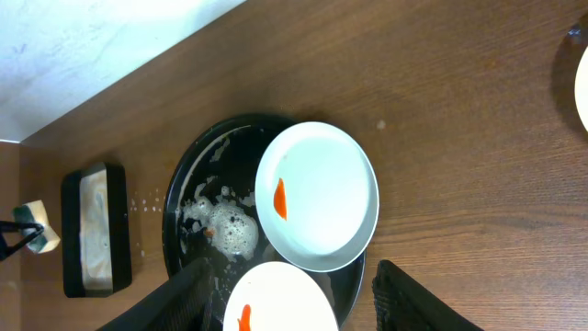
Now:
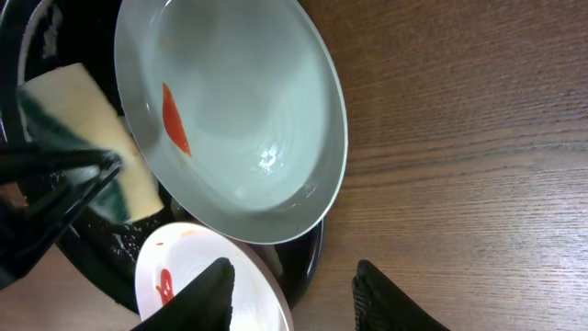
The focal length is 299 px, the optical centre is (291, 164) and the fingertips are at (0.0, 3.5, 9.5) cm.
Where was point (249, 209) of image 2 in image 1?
[316, 254]
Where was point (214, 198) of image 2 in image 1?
[295, 246]
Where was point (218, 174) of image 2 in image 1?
[299, 232]
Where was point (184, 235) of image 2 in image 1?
[272, 269]
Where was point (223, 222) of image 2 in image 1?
[299, 260]
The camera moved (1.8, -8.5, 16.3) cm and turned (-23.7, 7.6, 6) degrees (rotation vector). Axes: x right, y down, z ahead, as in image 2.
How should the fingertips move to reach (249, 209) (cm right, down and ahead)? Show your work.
Same point in image 1: (316, 254)
Lens distortion: small
Without the rotation = (316, 254) rotated by (23.7, -7.6, -6) degrees = (278, 127)
Disparity in y = 127 - 209 = -82 px
Pixels from centre = 127 - 164 = -37 px
Depth = (focal length × move down - pixels from centre × move ahead) / disparity = (299 × (-8.5) - (-37) × 16.3) / (-82) = (-2541.5 - (-603.1)) / (-82) = -1938.4 / (-82) = 23.6 cm
Right of the camera = (x - centre x) × depth / focal length = (249 - 291) × 23.6 / 299 = -3.3 cm
Down from the camera = (y - centre y) × depth / focal length = (209 - 164) × 23.6 / 299 = 3.6 cm
Offset = (right, down, depth) - fingertips = (-3.3, 3.6, 23.6) - (0.0, 3.5, 9.5) = (-3.3, 0.1, 14.1) cm
If I closed now, would that point be between the fingertips? no
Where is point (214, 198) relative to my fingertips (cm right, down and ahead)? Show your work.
Same point in image 1: (295, 246)
Lens distortion: small
Without the rotation = (295, 246) rotated by (23.7, -7.6, -6) degrees = (257, 121)
Disparity in y = 121 - 198 = -77 px
Pixels from centre = 121 - 164 = -43 px
Depth = (focal length × move down - pixels from centre × move ahead) / disparity = (299 × (-8.5) - (-43) × 16.3) / (-77) = (-2541.5 - (-700.9)) / (-77) = -1840.6 / (-77) = 23.9 cm
Right of the camera = (x - centre x) × depth / focal length = (214 - 291) × 23.9 / 299 = -6.2 cm
Down from the camera = (y - centre y) × depth / focal length = (198 - 164) × 23.9 / 299 = 2.7 cm
Offset = (right, down, depth) - fingertips = (-6.2, 2.7, 23.9) - (0.0, 3.5, 9.5) = (-6.2, -0.8, 14.4) cm
If I closed now, would that point be between the fingertips? no
